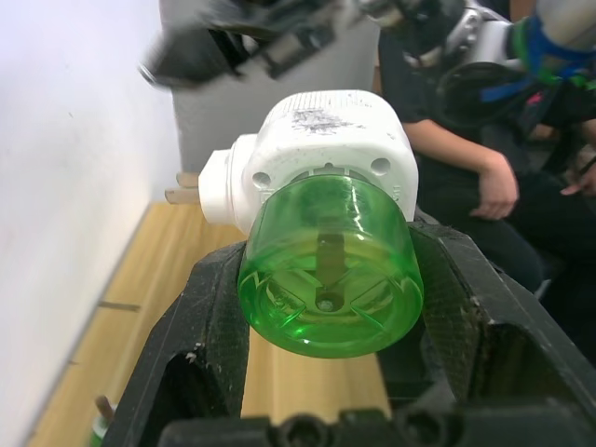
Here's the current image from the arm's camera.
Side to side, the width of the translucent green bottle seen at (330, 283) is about 0.039 m.
